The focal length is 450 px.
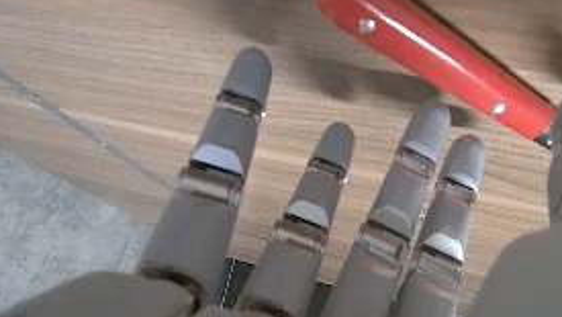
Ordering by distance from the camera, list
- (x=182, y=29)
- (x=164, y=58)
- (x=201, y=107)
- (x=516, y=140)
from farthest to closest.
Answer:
(x=201, y=107) > (x=164, y=58) > (x=182, y=29) > (x=516, y=140)

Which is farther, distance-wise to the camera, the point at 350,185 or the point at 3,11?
the point at 350,185

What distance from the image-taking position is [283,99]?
22.4 cm

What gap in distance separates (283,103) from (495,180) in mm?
111

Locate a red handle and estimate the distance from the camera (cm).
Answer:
(424, 39), 13.4 cm

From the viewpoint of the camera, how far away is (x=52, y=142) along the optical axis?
1.570ft

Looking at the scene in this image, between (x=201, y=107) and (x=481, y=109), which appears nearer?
(x=481, y=109)

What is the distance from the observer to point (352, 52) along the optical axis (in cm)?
17.0

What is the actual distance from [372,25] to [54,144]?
0.416 metres

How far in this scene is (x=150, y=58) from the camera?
0.243m

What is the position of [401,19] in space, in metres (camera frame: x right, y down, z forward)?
(0.035, -0.036, 0.132)

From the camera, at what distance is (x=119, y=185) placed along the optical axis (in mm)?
567

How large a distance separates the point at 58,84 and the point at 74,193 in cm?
37.6

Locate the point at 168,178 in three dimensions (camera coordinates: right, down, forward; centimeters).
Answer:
(-9.7, 2.1, 46.2)

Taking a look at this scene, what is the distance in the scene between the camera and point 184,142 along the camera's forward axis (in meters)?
0.341

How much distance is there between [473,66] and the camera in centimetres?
13.6

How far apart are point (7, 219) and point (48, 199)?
0.049 metres

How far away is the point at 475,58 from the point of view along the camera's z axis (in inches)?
5.35
